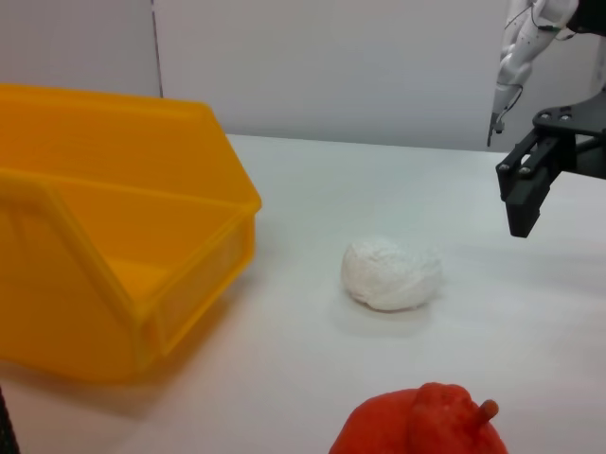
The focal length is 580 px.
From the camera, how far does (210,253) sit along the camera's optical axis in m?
0.314

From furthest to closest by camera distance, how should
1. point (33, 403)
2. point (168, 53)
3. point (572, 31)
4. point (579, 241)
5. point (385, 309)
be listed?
point (572, 31) > point (168, 53) > point (579, 241) > point (385, 309) > point (33, 403)

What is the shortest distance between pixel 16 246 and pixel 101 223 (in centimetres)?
14.0

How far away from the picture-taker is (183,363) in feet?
1.034

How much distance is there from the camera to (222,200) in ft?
1.187

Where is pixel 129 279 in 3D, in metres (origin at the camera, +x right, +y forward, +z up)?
(-0.112, 0.389, -0.033)

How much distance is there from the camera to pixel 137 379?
0.304 meters

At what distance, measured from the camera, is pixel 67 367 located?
0.961 ft

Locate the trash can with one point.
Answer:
(104, 255)

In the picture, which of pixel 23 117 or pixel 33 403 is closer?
pixel 33 403

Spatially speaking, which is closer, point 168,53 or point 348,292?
point 348,292

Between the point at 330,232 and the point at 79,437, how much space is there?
0.247 meters

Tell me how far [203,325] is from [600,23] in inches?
67.20

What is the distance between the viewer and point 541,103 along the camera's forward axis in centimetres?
202.6

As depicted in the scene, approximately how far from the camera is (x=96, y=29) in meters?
0.570

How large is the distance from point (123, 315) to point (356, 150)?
0.433 m

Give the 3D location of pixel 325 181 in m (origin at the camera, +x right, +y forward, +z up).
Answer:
(0.028, 0.558, 0.047)

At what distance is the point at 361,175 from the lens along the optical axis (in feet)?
1.874
